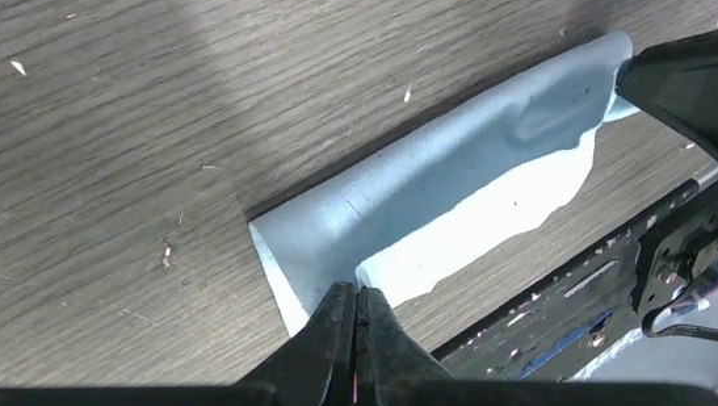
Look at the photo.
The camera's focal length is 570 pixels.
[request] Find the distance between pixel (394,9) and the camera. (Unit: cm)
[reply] 14.4
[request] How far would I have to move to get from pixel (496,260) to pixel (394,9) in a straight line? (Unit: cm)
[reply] 12.6
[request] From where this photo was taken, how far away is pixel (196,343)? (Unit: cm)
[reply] 16.6
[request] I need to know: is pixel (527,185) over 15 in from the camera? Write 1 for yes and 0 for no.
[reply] 0
